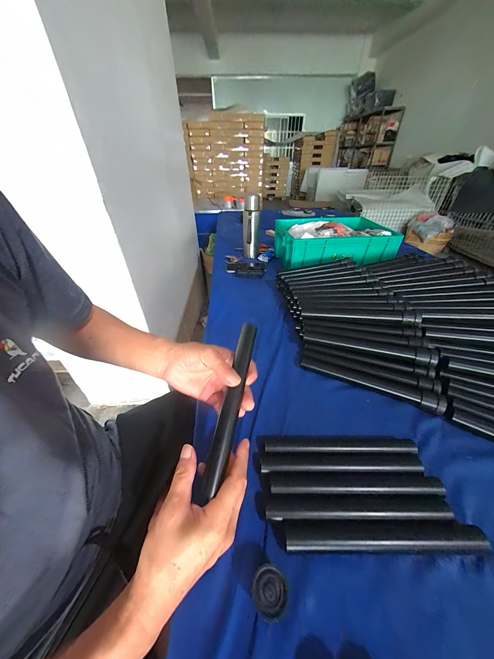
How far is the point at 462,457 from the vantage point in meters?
0.328

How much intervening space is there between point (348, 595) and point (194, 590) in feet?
0.519

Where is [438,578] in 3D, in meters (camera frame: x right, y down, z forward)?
(0.201, 0.261, 0.232)

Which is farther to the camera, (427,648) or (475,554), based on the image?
(475,554)

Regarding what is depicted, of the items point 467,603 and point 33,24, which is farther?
point 33,24

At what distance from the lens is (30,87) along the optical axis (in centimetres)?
46.2

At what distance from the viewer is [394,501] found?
0.273m

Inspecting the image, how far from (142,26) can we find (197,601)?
59.98 inches

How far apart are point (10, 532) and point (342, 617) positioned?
31.7 centimetres

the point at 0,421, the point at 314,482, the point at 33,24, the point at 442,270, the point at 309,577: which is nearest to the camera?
the point at 0,421

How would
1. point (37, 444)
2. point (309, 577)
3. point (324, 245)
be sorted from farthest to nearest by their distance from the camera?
point (324, 245) > point (309, 577) > point (37, 444)

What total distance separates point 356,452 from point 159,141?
1.436 m

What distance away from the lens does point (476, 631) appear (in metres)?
0.208

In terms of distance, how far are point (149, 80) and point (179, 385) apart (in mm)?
1277

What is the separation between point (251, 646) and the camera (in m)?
0.200

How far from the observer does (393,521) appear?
0.257 metres

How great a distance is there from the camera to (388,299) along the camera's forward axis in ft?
1.773

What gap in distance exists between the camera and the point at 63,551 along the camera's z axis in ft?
0.755

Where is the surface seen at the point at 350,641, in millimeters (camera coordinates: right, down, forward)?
(95, 287, 204)

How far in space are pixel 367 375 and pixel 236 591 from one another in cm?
36.7

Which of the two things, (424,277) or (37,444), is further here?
(424,277)

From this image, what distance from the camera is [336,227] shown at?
2.697 feet

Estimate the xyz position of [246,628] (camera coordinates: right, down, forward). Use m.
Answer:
(-0.001, 0.281, 0.208)
